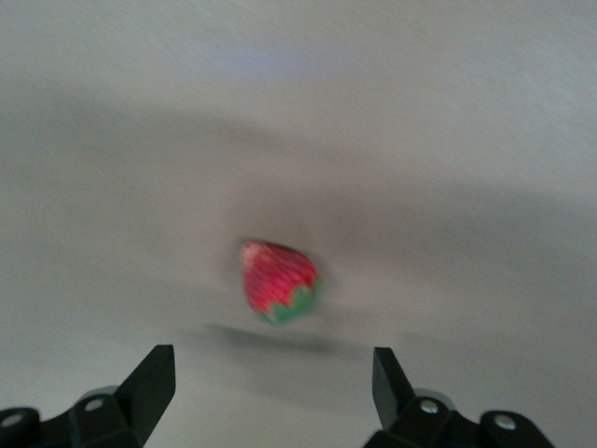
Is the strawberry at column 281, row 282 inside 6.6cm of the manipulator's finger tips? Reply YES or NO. YES
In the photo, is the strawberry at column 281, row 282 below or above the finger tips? above
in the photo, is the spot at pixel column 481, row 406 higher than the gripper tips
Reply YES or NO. NO
